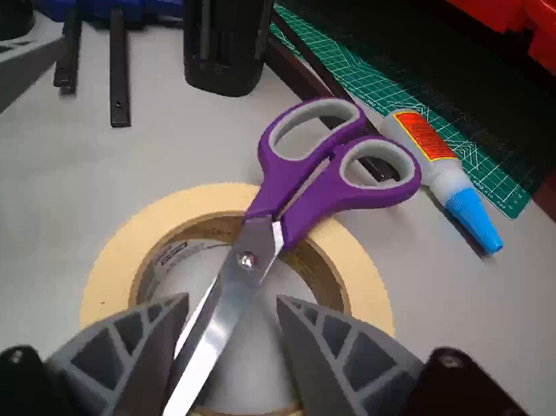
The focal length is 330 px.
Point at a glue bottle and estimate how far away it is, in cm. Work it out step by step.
Location: (447, 178)
Edge pixels: (430, 193), (463, 167)
Span in the image = √((463 - 430)² + (193 - 167)²) = 42 px
Real span ≈ 2.5 cm
Distance from the camera = focal length × real span / span in the image = 330 × 2.5 / 42 = 19.6 cm
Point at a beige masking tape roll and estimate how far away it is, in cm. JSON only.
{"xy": [117, 277], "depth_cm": 11.9}
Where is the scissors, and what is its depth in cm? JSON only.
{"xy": [279, 206], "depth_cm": 13.5}
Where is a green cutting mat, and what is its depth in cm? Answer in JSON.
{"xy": [410, 82], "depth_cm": 28.4}
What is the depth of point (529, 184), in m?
0.21
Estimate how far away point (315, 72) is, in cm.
26.0
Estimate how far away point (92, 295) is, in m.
0.11
